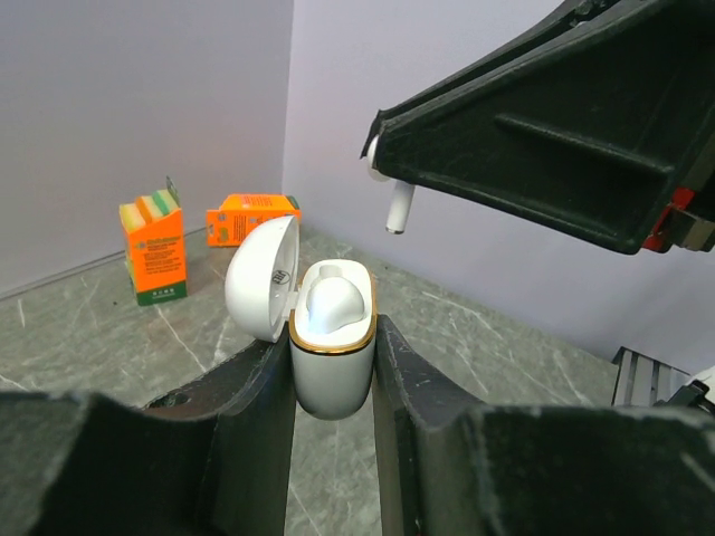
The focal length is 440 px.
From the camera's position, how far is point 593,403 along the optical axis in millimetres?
566

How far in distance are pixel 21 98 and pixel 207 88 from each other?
0.877 feet

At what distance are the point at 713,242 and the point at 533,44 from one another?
7.9 centimetres

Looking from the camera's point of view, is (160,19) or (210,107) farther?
(210,107)

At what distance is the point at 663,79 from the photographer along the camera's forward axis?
0.379 ft

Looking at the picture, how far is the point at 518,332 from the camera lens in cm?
68.0

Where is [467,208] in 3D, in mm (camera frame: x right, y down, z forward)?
(187, -105, 735)

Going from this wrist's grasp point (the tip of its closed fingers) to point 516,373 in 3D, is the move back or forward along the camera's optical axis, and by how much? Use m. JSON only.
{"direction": "forward", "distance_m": 0.447}

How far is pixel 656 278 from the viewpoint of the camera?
0.613 metres

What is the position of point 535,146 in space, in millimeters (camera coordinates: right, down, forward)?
(51, -35, 124)

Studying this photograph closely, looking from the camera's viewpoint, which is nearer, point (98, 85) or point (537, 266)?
point (98, 85)

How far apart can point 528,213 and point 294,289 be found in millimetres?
72

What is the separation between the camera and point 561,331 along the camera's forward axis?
71.9cm

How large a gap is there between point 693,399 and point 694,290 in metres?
0.304

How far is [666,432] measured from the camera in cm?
3.3

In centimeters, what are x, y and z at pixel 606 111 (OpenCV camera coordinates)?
(6.9, -4.4, 12.0)

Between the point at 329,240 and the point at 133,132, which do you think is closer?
the point at 133,132

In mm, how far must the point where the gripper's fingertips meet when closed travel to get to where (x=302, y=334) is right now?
42

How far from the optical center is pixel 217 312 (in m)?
0.619

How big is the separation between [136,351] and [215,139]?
413 millimetres

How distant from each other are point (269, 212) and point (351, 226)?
188 millimetres

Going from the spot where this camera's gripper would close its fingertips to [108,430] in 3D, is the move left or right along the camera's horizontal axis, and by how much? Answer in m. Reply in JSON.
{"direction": "left", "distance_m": 0.017}

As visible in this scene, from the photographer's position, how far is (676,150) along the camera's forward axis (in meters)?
0.115

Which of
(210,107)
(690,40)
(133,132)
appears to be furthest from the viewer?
(210,107)

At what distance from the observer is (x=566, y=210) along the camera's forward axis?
0.131 metres

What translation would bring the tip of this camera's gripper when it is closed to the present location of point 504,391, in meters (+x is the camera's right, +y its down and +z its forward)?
(0.197, 0.138, 0.413)

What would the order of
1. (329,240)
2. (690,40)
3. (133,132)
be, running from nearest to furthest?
(690,40), (133,132), (329,240)
